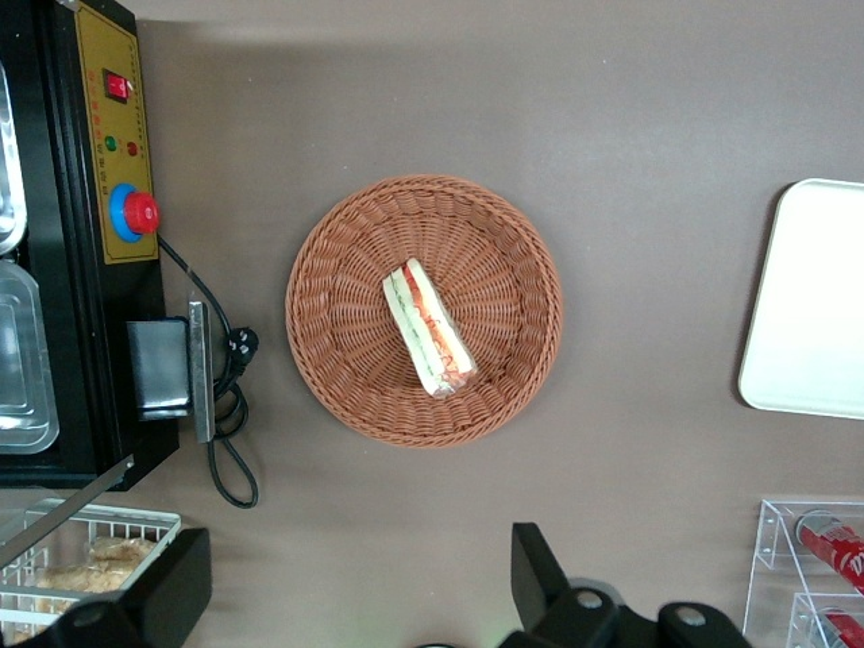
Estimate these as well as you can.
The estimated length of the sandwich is 14.6cm.
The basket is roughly 29.5cm across.
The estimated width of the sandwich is 5.3cm.
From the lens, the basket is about 58.2cm away.
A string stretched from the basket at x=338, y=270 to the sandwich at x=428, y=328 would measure 12.4cm.
